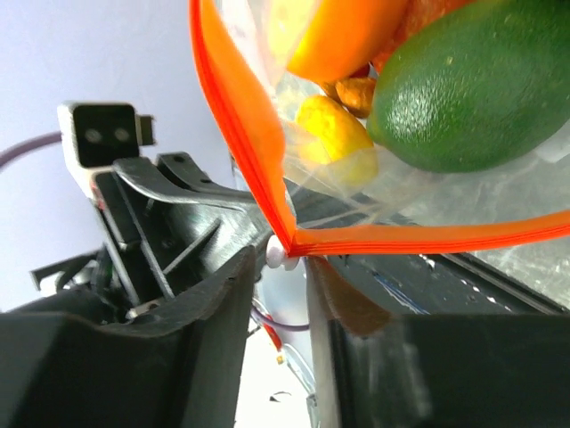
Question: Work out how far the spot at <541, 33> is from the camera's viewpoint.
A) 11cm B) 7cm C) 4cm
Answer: A) 11cm

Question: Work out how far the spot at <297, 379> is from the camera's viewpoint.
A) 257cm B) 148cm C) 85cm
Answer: C) 85cm

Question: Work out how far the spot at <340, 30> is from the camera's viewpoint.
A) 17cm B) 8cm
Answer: A) 17cm

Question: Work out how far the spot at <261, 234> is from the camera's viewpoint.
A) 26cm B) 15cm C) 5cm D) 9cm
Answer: B) 15cm

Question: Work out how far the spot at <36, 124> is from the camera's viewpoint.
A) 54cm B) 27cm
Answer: A) 54cm

